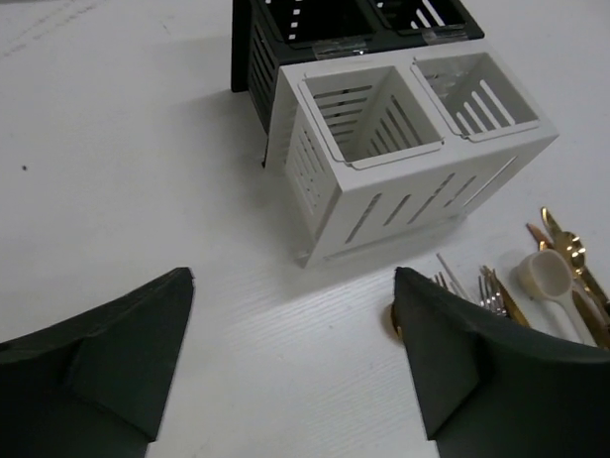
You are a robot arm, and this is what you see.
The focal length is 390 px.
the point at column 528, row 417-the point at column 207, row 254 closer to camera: the point at column 528, row 417
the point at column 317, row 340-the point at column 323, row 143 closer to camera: the point at column 323, row 143
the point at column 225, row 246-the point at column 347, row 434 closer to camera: the point at column 347, row 434
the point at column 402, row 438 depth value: 0.297 m
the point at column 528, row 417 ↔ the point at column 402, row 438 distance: 0.273 m
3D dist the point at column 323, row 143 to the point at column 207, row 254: 0.152 m
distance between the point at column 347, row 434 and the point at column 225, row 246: 0.180 m
